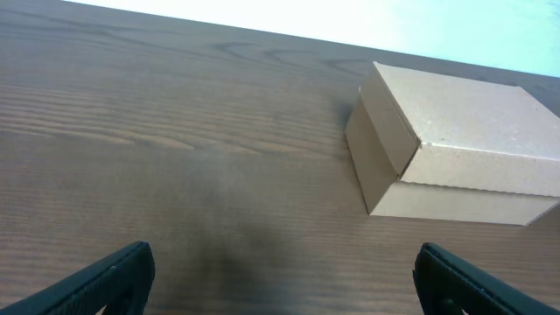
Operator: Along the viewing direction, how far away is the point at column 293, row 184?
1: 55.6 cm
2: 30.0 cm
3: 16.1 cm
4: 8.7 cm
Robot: 2: 30.0 cm
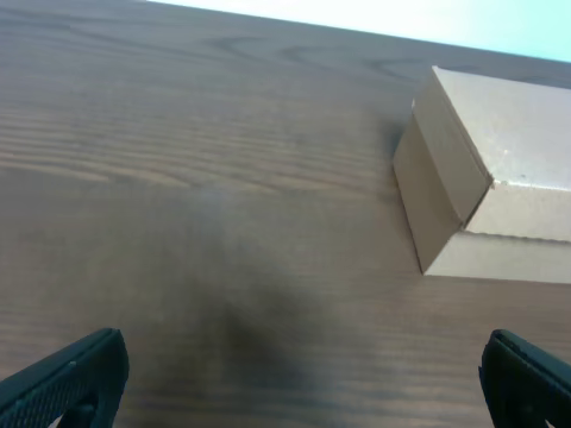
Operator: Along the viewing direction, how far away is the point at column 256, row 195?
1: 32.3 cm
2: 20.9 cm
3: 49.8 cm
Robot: 1: 32.3 cm
